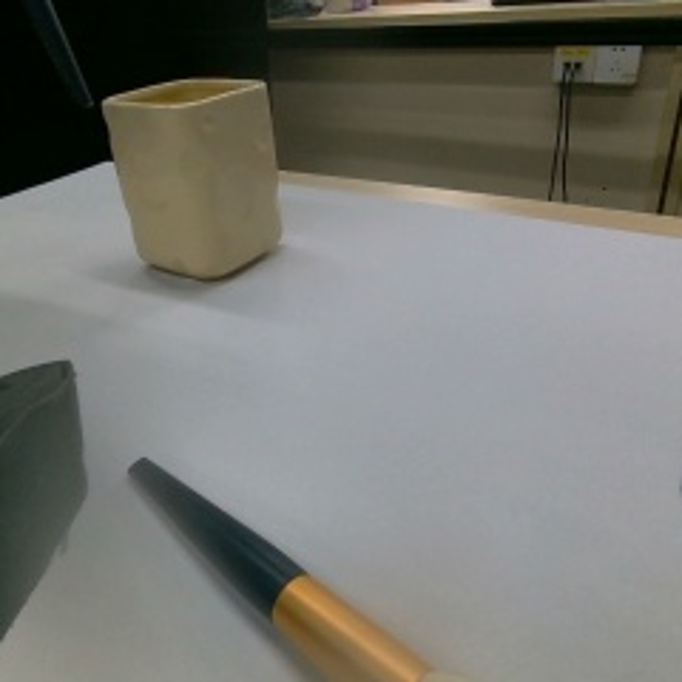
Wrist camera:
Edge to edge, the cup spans 9.7 centimetres.
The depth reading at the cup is 35.2 centimetres.
